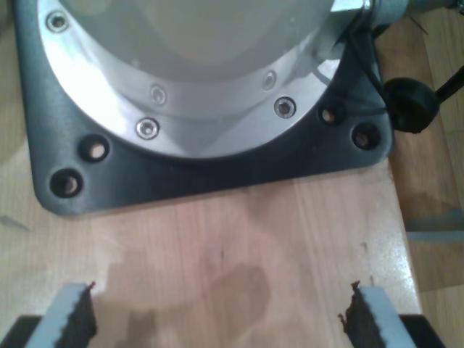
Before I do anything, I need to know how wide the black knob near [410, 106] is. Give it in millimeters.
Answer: 23
